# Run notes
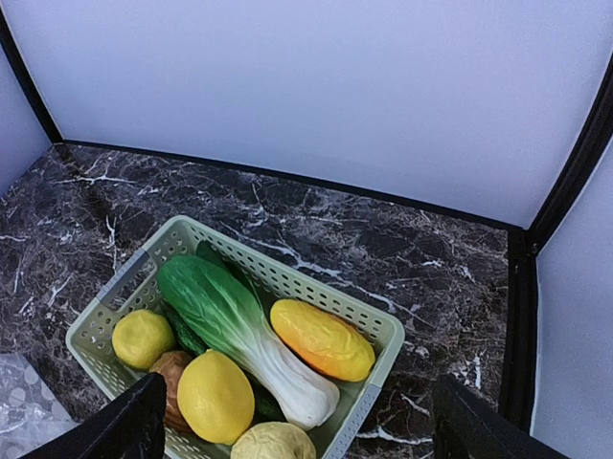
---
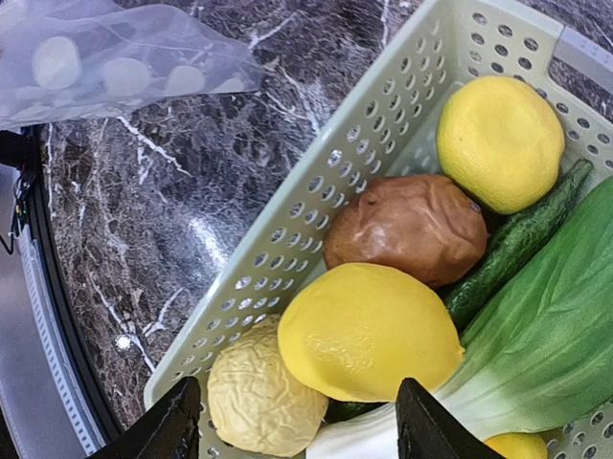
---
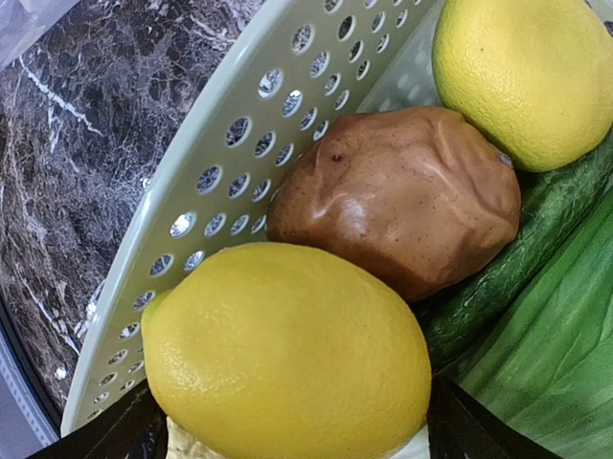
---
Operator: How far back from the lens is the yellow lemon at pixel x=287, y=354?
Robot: ~6.2 cm
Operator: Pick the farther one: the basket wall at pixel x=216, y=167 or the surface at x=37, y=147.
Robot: the surface at x=37, y=147
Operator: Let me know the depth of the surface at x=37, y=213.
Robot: ~22.0 cm
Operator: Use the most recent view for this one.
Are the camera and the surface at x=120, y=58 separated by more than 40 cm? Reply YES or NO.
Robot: NO
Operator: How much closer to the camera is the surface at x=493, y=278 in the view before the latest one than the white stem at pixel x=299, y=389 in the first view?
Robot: 12.3 cm
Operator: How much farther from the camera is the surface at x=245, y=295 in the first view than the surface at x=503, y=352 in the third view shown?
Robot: 24.0 cm
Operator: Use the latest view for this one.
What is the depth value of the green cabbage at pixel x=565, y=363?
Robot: ~6.7 cm
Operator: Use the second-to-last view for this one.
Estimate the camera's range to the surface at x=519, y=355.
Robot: ~10.9 cm
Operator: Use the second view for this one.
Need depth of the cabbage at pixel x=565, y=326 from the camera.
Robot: ~9.7 cm
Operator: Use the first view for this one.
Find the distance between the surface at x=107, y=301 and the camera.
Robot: ~32.0 cm
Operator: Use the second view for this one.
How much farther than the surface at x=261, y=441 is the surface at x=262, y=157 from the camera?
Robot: ~10.9 cm
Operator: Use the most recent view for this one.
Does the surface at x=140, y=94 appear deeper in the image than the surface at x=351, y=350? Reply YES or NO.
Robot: YES
